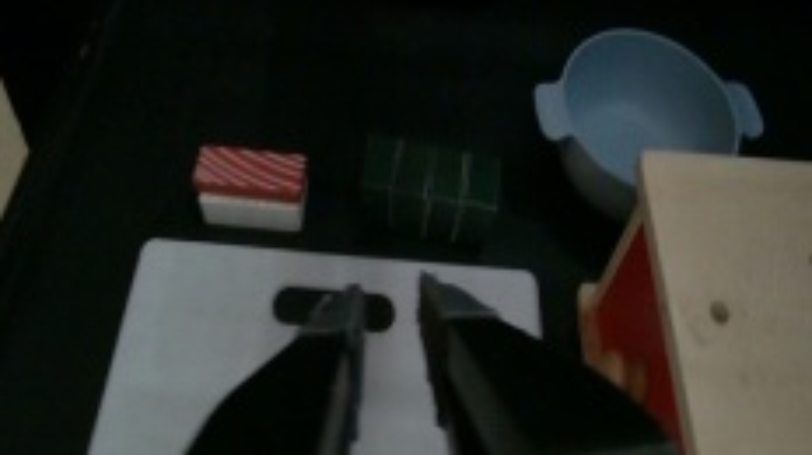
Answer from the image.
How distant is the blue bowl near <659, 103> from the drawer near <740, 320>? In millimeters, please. 200 millimeters
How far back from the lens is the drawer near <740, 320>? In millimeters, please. 237 millimeters
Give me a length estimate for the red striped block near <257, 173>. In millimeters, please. 75 millimeters
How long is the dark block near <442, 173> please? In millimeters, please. 88 millimeters
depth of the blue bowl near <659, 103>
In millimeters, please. 401 millimeters
